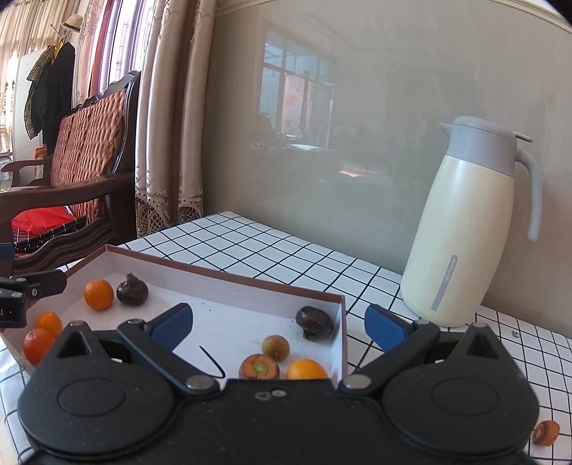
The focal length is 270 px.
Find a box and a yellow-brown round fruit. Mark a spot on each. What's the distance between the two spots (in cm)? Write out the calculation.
Box: pixel (235, 310), depth ~ 31.2 cm
Yellow-brown round fruit: pixel (275, 346), depth ~ 23.9 cm
Difference in the image plane ~ 5.2 cm
Depth difference = 31.2 - 23.9 = 7.3 cm
Distance = sqrt(difference in the image plane**2 + depth difference**2) = sqrt(5.2**2 + 7.3**2) = 9.0 cm
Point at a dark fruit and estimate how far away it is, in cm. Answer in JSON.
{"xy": [132, 291], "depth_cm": 28.4}
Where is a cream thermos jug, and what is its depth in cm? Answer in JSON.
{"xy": [459, 241], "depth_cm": 26.7}
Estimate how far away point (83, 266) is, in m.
0.285
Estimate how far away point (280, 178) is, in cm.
56.2
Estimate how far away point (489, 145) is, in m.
0.223
